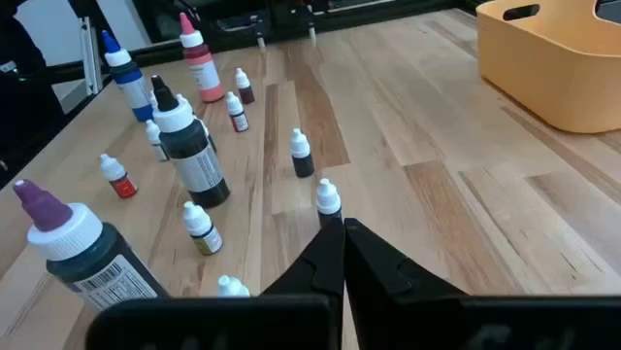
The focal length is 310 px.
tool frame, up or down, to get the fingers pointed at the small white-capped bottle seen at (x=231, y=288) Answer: Down.
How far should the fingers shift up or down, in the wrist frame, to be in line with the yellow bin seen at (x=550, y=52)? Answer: 62 mm up.
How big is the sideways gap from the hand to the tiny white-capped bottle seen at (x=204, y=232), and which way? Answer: 93 mm to the left.
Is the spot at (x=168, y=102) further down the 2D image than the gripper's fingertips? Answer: No.
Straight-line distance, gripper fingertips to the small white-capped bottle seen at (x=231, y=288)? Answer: 95 mm.
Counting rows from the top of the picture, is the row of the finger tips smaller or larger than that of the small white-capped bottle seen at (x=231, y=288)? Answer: Smaller.
